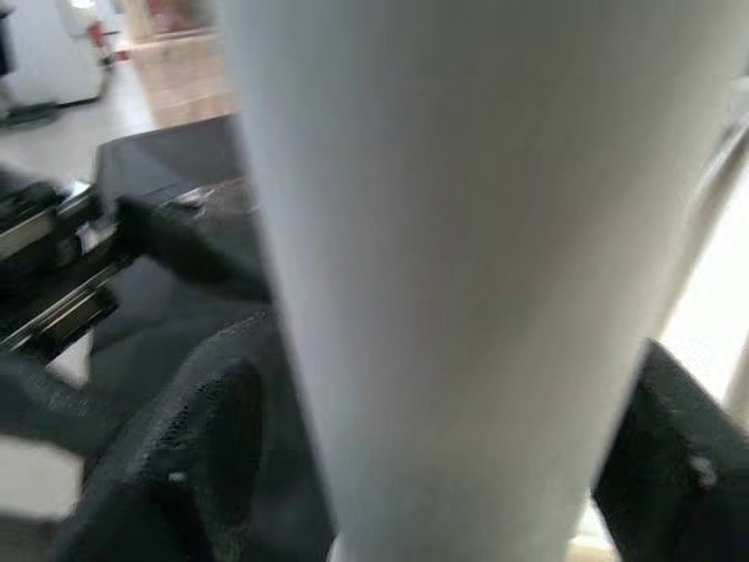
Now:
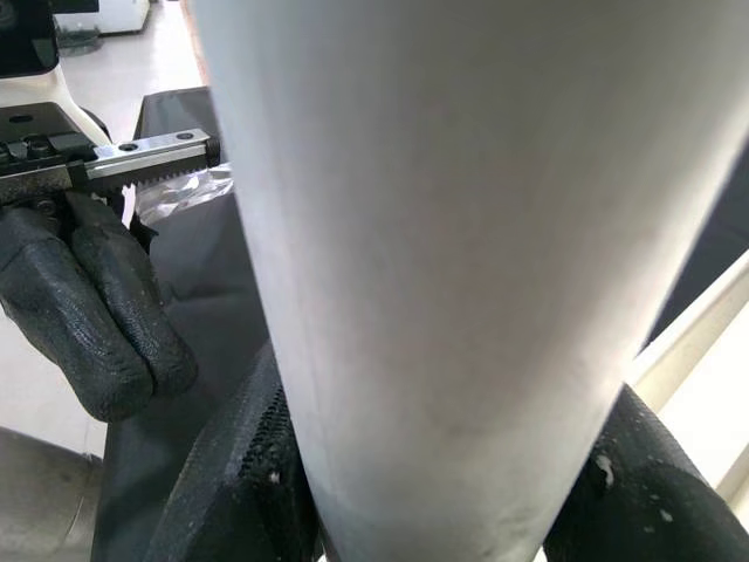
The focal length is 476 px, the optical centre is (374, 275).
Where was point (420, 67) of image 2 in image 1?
out of view
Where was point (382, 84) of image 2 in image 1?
out of view
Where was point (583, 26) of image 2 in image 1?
out of view
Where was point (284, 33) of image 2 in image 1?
out of view
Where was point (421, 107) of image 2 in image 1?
out of view
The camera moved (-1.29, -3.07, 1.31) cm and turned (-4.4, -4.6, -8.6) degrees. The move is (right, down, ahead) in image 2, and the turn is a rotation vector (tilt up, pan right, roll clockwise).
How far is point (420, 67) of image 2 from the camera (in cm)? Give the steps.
Same point in image 1: out of view, so can't triangulate
Estimated depth ≈ 3.9 cm
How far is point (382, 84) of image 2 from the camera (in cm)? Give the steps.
Same point in image 1: out of view, so can't triangulate
Estimated depth ≈ 4.0 cm
